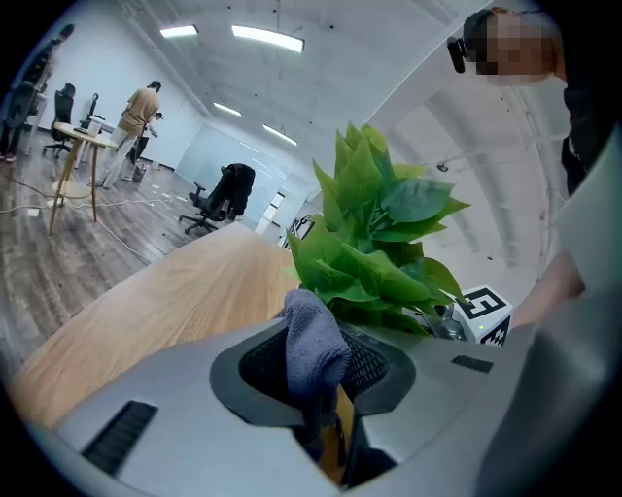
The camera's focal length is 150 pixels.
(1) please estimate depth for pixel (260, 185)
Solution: 4.97 m
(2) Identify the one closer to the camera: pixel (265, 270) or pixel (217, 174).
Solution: pixel (265, 270)
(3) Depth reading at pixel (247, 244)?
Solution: 0.52 m
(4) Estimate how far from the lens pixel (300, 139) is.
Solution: 4.24 m
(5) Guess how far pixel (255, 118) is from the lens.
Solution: 3.86 m
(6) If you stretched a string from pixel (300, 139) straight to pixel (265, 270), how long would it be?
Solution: 5.31 m
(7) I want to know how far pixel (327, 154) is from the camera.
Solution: 4.34 m
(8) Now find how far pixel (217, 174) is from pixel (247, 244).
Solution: 5.64 m
